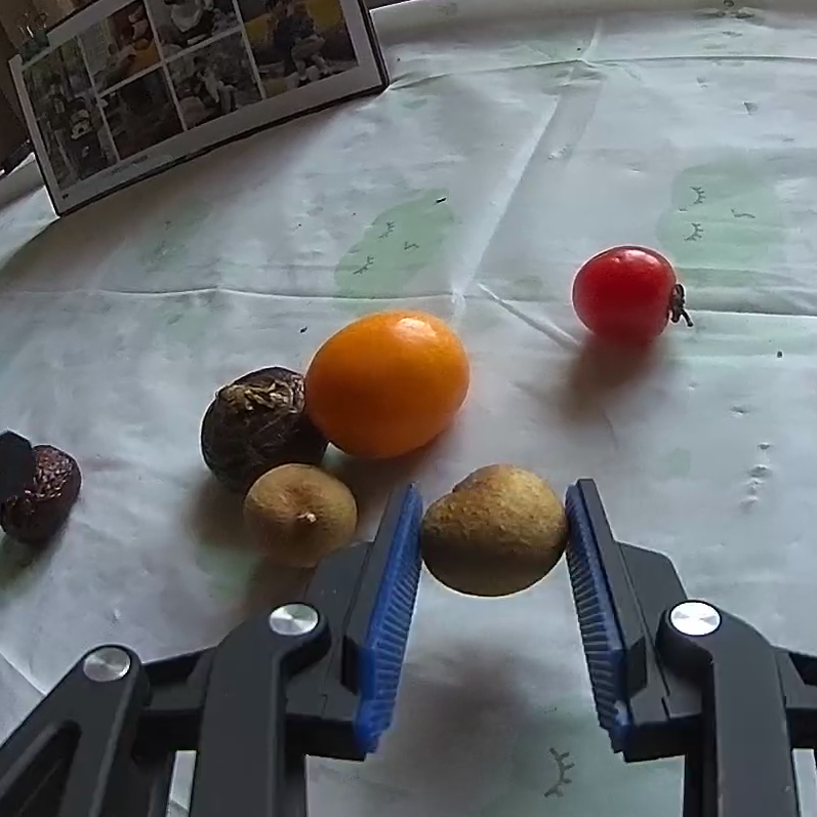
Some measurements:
1. need width of the red tomato seen at x=627, y=294
Reply in plain English.
That'd be about 29 mm.
2. Before I pick it up, is the orange fruit seen at x=387, y=381 wider than 90 mm?
No.
3. How wide is the tan rough-skinned round fruit seen at x=496, y=534 from the gripper's point of view? Reply in plain English.
The tan rough-skinned round fruit seen at x=496, y=534: about 27 mm.
